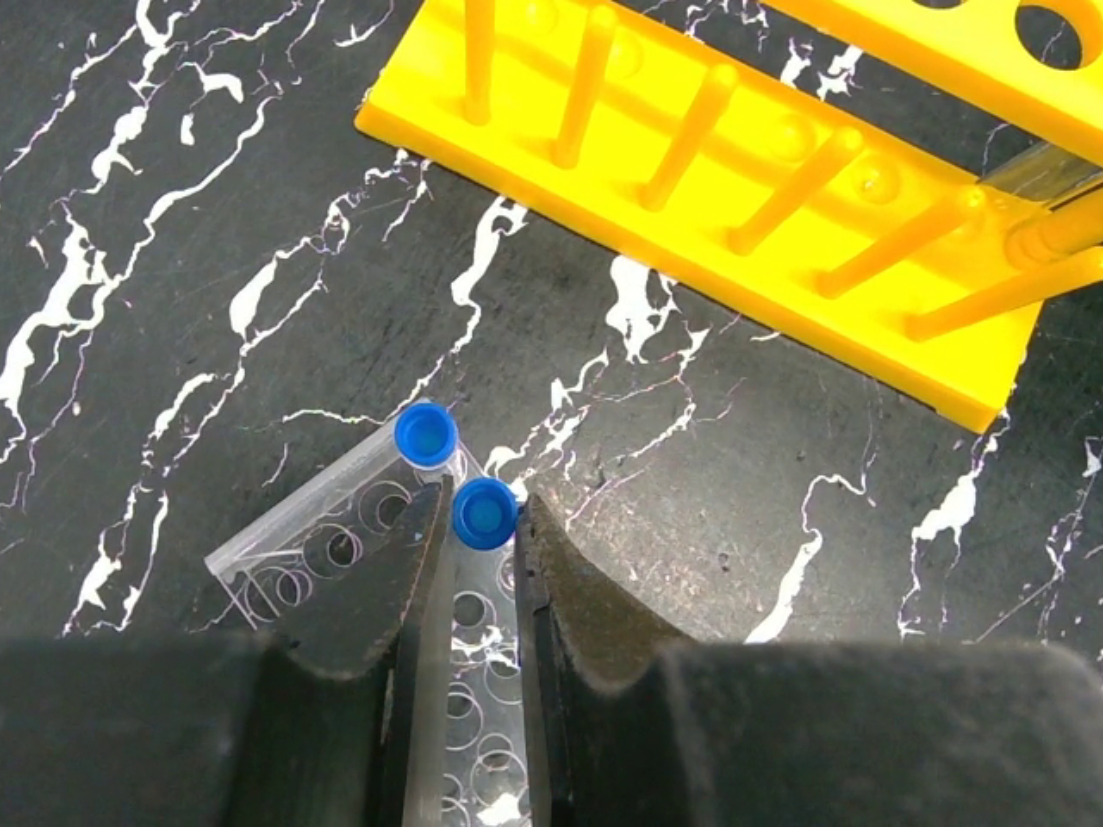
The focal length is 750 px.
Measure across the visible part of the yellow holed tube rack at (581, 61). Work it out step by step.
Real size ≈ 20.5 cm
Edges: (376, 83), (1043, 298)
Apparent size = √((1043 - 376)² + (298 - 83)²) = 701 px
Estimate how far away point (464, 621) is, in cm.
23.2
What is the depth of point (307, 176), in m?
0.252
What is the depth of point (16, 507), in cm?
23.2
